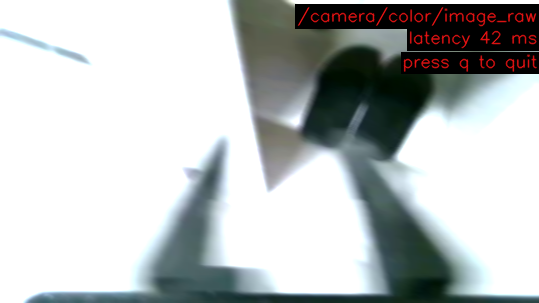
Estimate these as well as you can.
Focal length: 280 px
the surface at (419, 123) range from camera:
398 millimetres
